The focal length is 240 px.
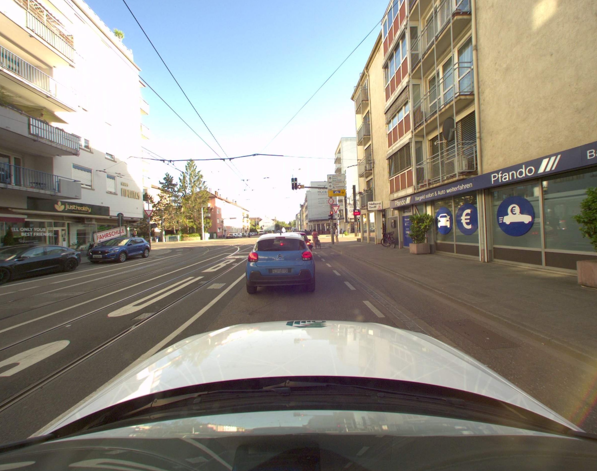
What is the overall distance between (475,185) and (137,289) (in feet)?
35.7

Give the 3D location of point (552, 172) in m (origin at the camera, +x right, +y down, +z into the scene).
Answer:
(5.92, -1.46, 5.47)

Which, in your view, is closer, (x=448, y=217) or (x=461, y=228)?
(x=461, y=228)

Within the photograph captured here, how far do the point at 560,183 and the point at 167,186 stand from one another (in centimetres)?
6633

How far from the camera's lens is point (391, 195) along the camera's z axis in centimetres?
1411

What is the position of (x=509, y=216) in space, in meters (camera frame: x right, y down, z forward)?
(6.48, -0.56, 7.27)

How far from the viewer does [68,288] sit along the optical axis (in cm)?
763

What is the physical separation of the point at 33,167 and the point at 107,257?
24.7 ft

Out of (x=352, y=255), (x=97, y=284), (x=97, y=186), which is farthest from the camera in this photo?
(x=97, y=186)

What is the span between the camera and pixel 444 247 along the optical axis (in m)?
10.5

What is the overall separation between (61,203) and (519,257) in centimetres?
2376

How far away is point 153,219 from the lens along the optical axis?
60.8 meters

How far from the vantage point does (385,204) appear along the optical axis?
16.6 m

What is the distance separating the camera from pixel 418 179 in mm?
11230

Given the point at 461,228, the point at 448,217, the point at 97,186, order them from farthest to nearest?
the point at 97,186 > the point at 448,217 > the point at 461,228

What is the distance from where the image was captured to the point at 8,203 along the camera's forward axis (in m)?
13.1

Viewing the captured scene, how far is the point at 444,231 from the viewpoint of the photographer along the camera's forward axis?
1052 cm

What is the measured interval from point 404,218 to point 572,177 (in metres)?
7.45

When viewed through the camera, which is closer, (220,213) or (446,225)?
(446,225)

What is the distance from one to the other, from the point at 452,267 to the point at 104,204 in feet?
78.2

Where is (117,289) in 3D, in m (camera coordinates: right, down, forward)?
(-5.11, 1.51, 7.01)

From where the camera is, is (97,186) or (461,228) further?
(97,186)

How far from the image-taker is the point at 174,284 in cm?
740
